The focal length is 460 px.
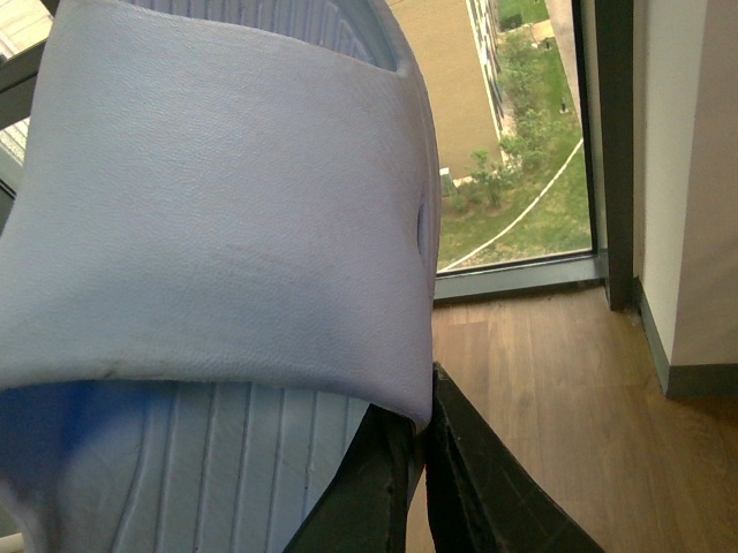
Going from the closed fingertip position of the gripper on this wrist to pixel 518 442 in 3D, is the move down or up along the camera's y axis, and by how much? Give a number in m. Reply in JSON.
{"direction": "down", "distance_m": 0.255}

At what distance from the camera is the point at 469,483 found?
0.07m

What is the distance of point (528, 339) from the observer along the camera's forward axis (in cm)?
93.2

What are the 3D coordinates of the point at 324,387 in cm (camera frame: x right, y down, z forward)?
(-0.7, 1.7, 7.4)

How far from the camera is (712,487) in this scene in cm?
64.2

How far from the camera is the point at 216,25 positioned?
0.08m

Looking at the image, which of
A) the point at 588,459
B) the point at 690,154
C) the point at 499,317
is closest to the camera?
the point at 690,154

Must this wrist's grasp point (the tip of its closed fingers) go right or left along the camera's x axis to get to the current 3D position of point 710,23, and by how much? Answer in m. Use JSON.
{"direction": "right", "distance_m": 0.323}

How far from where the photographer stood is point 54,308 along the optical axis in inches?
2.66

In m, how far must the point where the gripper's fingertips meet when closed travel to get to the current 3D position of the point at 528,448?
0.77

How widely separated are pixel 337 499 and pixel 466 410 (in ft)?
0.09

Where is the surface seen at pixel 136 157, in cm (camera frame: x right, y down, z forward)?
(-3.8, -2.1, 7.5)

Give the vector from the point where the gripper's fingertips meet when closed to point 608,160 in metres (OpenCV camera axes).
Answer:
(0.376, -0.217, 0.632)

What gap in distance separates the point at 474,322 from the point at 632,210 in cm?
38.8

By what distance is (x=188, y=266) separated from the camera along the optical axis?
0.07 meters

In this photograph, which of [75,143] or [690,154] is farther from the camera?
[690,154]

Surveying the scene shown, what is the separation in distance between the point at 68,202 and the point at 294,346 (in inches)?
1.80

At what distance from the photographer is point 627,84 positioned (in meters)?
0.66

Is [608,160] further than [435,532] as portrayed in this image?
Yes

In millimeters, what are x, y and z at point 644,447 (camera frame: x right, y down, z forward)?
(428, 256, 709)

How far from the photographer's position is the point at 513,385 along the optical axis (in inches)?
34.28

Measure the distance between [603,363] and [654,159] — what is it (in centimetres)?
37.5

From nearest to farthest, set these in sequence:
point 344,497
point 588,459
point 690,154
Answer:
point 344,497, point 690,154, point 588,459

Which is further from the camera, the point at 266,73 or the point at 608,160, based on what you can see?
the point at 608,160

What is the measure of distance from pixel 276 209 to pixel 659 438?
83.0 cm

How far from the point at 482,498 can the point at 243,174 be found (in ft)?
0.20

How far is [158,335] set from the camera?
6.6cm
